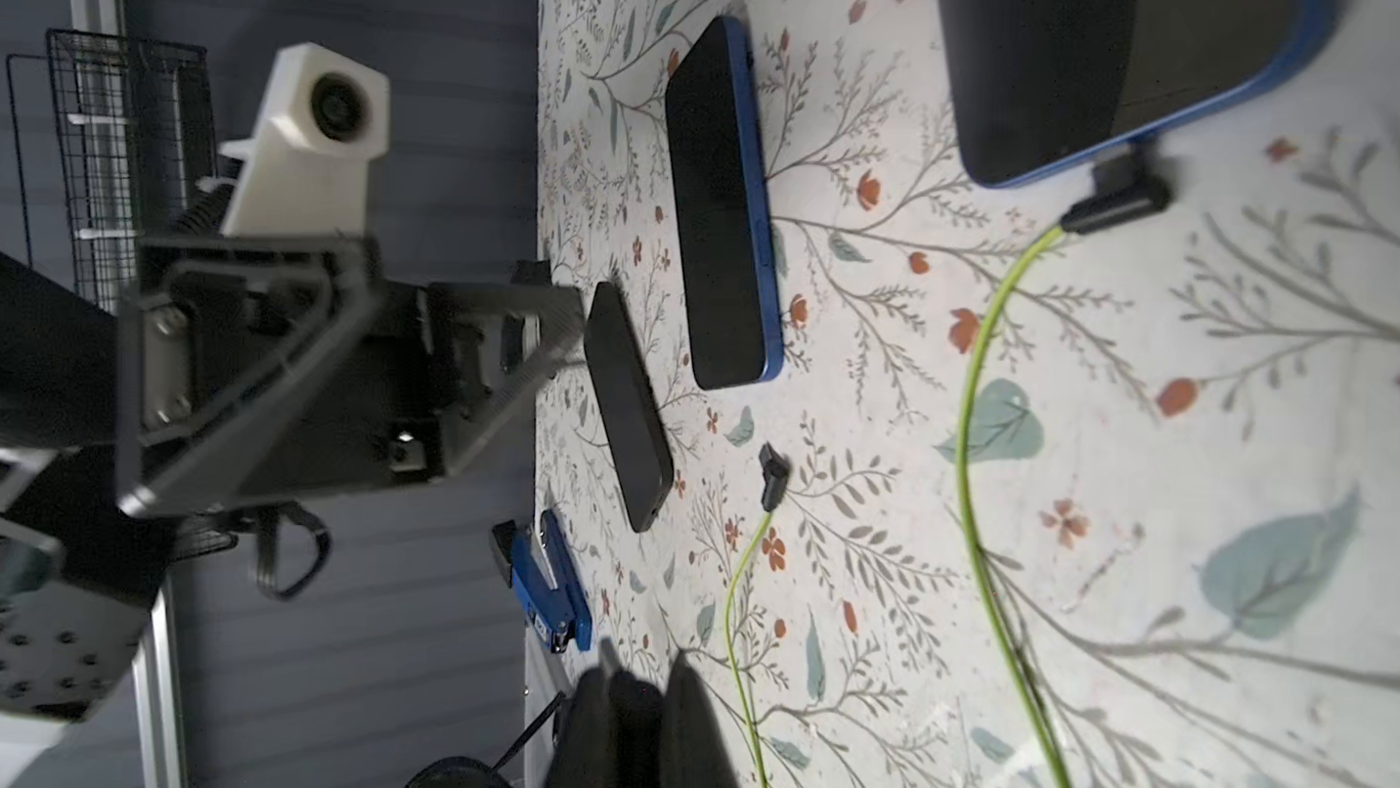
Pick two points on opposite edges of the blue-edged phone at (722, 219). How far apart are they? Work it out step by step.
Real span ≈ 14.7 cm
Opposite edges: (702, 32), (740, 384)
Span in pixels = √((740 − 702)² + (384 − 32)²) = 354 px
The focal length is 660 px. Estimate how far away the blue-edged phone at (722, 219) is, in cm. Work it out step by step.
Depth = focal length × real span / span in pixels = 660 × 14.7 / 354 = 27.4 cm
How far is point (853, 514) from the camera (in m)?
0.221
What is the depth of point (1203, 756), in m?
0.127
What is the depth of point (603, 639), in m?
0.500
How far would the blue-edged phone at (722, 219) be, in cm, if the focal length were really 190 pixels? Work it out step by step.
Depth = focal length × real span / span in pixels = 190 × 14.7 / 354 = 7.9 cm
